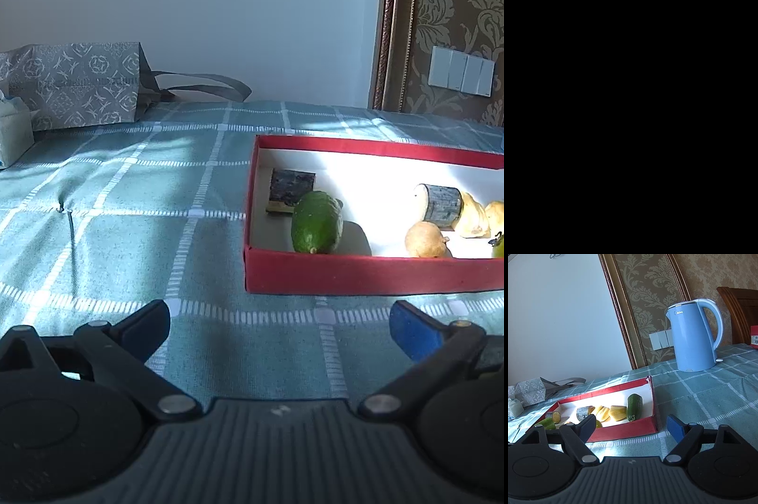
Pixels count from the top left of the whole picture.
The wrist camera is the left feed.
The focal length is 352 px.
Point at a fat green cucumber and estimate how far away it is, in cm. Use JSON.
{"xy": [317, 228], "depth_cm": 19.4}
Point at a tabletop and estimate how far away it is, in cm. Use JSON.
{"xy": [126, 221], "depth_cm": 25.6}
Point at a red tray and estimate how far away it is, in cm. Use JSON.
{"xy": [423, 280], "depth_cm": 19.9}
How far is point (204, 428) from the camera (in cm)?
5.3
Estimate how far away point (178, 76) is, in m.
0.521
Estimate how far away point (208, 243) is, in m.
0.241
